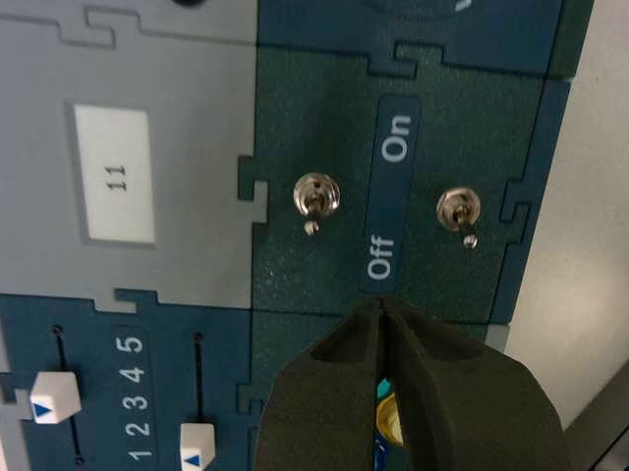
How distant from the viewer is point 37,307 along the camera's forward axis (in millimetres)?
181

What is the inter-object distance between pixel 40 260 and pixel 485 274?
176 mm

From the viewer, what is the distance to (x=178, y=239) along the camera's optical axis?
17.0cm

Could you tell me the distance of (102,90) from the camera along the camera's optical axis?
152 millimetres

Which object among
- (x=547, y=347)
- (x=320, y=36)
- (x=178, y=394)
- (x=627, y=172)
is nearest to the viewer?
(x=320, y=36)

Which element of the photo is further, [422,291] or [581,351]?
[581,351]

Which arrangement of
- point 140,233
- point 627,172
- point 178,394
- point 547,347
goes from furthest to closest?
point 547,347
point 627,172
point 178,394
point 140,233

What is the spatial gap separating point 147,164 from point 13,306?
84 millimetres

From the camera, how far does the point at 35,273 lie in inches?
6.93

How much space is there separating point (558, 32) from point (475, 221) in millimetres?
71

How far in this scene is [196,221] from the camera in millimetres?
167

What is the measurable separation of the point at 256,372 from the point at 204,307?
0.122ft

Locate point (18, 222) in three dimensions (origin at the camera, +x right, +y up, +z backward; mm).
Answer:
(-111, 5, -169)

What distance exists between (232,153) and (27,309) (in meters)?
0.107

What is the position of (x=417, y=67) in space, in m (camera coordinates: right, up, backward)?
(0.035, 0.058, -0.144)

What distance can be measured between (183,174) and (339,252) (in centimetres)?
6.5

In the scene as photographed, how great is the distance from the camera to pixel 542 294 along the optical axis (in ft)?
0.881

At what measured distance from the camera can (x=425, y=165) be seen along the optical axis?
0.155 meters

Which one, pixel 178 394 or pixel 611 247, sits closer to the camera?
pixel 178 394

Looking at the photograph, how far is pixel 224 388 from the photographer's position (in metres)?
0.192

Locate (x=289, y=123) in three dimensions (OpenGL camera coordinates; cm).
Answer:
(-0.9, 4.0, -15.3)

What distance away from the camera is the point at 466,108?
148 millimetres

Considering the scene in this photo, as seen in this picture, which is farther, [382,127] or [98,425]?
[98,425]
